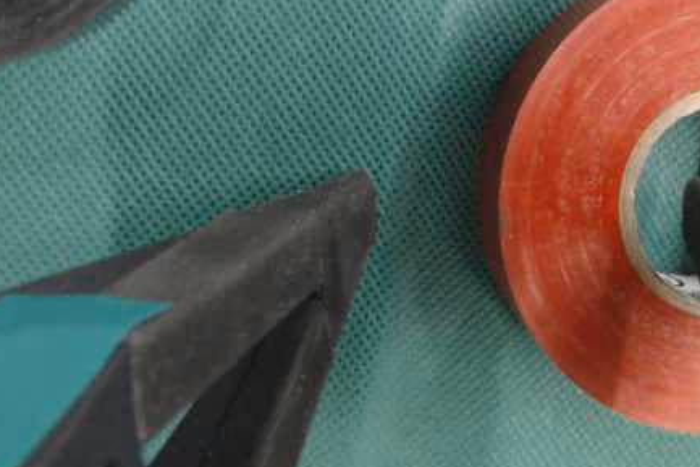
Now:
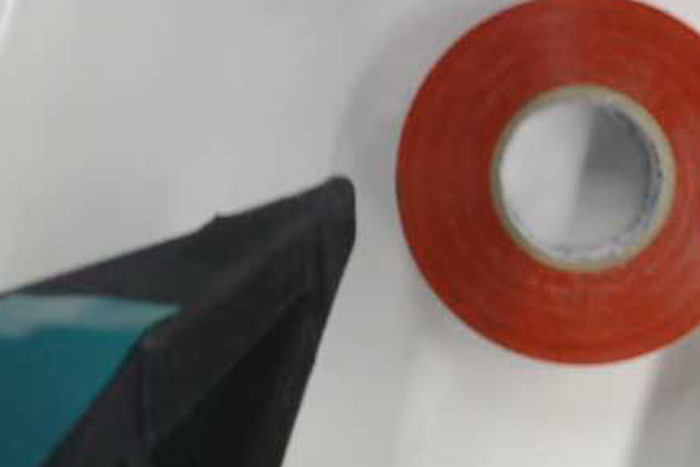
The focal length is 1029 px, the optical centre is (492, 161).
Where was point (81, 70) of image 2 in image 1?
out of view
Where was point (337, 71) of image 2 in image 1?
out of view
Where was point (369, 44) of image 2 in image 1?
out of view
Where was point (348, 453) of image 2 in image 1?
out of view
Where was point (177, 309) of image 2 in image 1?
on the gripper
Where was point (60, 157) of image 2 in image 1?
out of view
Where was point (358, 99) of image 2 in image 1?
out of view
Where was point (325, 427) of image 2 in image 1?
out of view
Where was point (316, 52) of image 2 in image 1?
out of view
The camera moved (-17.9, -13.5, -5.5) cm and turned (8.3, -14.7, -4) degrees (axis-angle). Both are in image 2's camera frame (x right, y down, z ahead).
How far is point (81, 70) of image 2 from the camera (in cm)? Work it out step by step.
In image 1: out of view, so can't triangulate
Depth ≈ 22.5 cm
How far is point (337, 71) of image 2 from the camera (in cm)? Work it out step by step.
In image 1: out of view, so can't triangulate
Depth ≈ 22.4 cm
